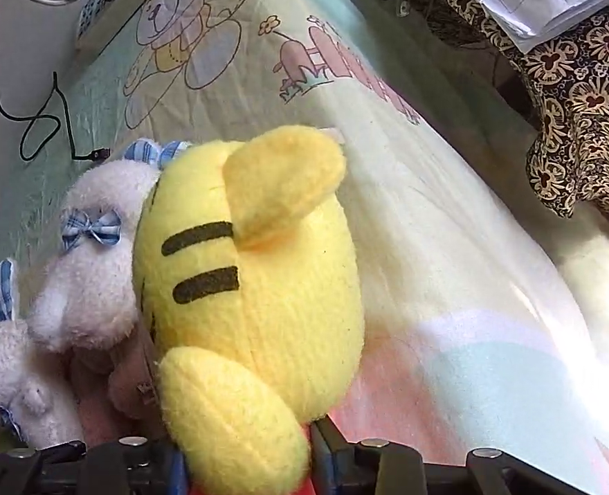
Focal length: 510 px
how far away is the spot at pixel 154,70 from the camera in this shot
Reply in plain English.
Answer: Around 439 millimetres.
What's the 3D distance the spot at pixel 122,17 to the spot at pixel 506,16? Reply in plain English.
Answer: Looks like 412 millimetres.
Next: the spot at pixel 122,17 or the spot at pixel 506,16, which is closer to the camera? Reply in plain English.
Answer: The spot at pixel 506,16 is the nearer one.
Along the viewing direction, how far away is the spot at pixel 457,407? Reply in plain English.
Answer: Roughly 184 millimetres from the viewpoint.
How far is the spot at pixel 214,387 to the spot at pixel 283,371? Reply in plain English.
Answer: About 17 millimetres, straight-line.
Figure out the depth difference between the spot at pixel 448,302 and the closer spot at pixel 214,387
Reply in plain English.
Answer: Roughly 106 millimetres.
